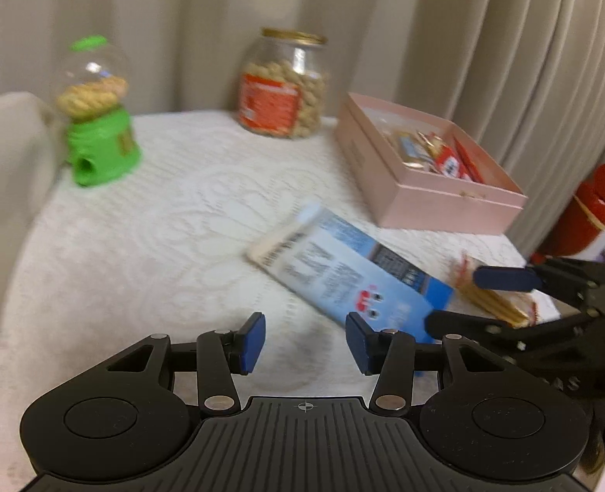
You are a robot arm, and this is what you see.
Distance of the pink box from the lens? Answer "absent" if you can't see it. Around 24.9 centimetres.
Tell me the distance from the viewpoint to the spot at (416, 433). Around 4.9 centimetres.
